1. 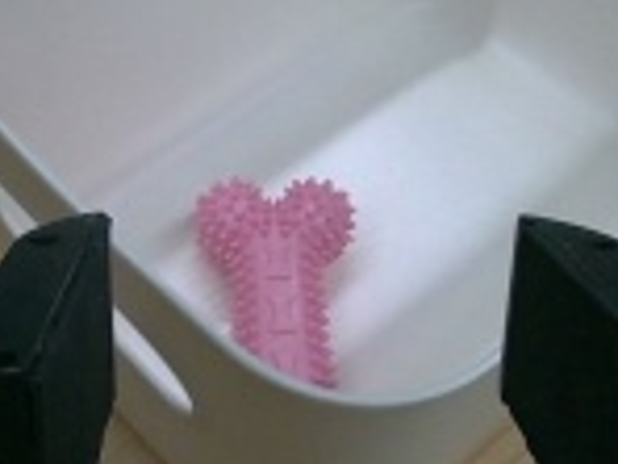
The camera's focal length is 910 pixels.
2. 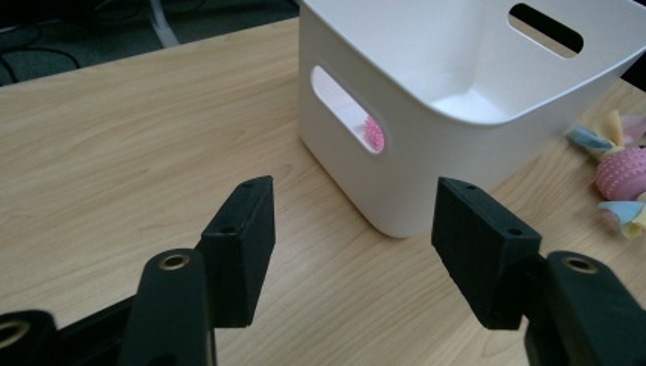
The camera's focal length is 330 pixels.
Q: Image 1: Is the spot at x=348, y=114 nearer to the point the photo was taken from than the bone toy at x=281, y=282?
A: nope
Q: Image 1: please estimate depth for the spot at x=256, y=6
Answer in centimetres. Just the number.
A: 36.4
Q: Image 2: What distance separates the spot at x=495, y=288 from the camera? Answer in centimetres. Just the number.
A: 7.4
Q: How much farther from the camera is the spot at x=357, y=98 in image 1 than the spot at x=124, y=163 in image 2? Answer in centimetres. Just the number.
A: 9.0
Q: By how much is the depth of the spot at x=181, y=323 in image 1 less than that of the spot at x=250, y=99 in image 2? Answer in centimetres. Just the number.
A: 20.2
